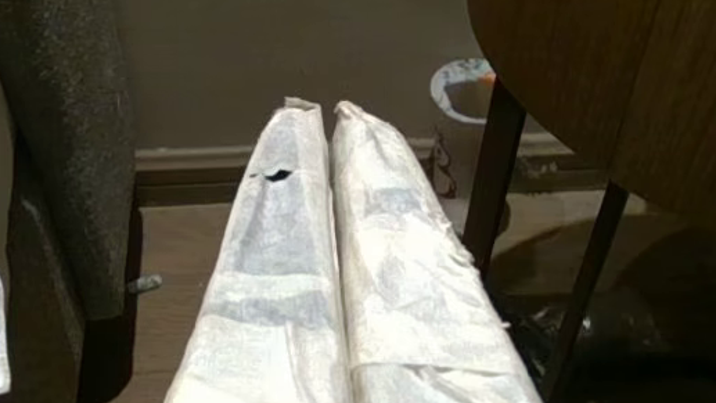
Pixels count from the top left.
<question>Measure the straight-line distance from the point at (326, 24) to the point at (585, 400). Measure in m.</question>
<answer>0.445 m</answer>
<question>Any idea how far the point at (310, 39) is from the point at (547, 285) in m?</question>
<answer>0.372 m</answer>
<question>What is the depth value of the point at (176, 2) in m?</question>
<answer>0.853 m</answer>
